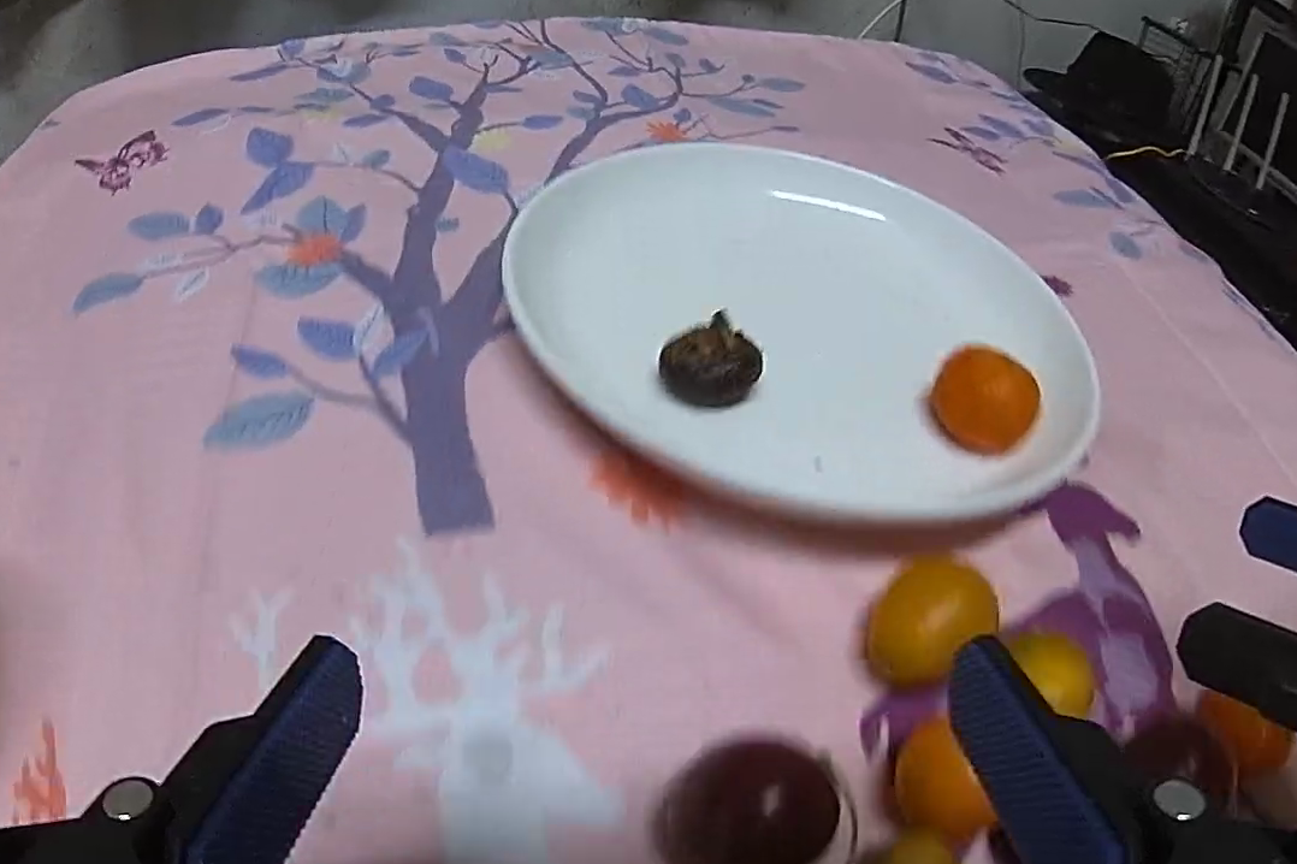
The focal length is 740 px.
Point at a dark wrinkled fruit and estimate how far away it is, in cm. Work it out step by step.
Pixel: (711, 364)
Edges: (675, 399), (745, 335)
Size in pixels = √((745 − 675)² + (399 − 335)²) = 95 px
Physical size ≈ 3.5 cm
Depth = focal length × physical size / size in pixels = 740 × 3.5 / 95 = 27.3 cm
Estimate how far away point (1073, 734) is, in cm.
7.9
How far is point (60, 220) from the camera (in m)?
0.311
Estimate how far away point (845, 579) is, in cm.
23.0
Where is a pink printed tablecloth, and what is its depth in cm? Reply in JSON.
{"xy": [157, 421], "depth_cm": 23.4}
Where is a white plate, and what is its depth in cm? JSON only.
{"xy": [783, 229], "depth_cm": 36.7}
